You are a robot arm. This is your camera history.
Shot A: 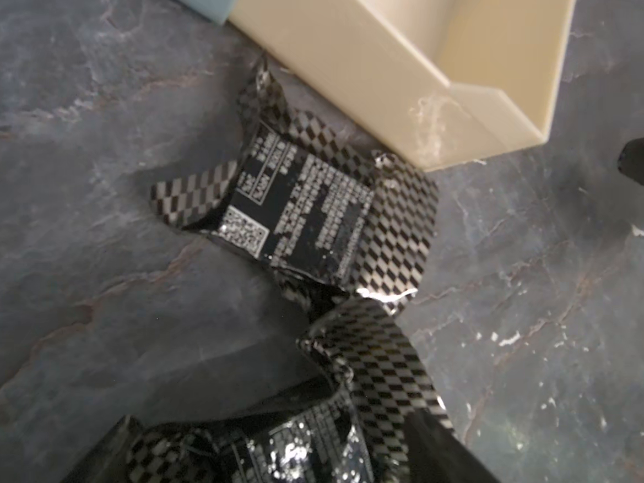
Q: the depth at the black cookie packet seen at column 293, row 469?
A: 9 centimetres
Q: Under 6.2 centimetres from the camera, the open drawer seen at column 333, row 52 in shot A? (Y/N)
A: N
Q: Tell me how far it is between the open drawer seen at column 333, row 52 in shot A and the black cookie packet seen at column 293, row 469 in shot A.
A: 10 centimetres
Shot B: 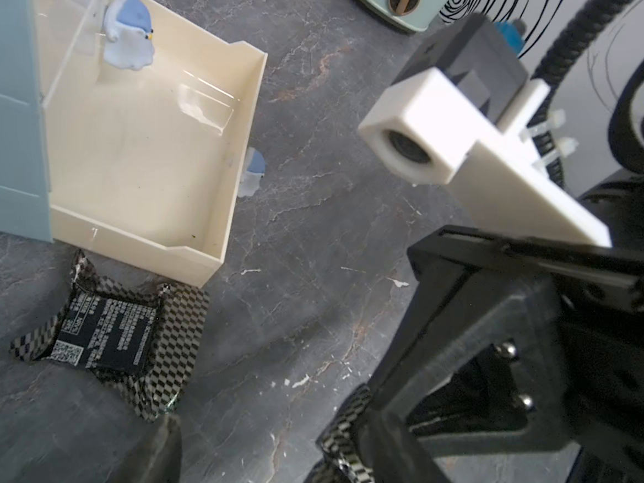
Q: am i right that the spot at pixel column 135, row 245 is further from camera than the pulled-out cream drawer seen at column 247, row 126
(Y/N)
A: N
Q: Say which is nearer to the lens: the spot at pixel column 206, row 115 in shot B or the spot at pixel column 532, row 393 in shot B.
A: The spot at pixel column 532, row 393 in shot B
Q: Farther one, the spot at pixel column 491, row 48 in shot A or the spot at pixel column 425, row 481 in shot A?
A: The spot at pixel column 491, row 48 in shot A
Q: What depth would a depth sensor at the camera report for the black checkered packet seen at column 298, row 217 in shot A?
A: 10 centimetres
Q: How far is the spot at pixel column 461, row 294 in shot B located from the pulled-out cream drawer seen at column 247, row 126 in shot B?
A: 16 centimetres
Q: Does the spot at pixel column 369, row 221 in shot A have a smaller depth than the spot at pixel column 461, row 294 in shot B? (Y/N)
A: Y
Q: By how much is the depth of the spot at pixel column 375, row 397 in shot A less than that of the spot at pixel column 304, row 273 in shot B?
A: 17 centimetres
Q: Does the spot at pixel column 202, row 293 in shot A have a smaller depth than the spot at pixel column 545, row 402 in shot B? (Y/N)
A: Y
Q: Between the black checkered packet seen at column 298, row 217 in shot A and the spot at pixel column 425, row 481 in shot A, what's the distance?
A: 7 centimetres
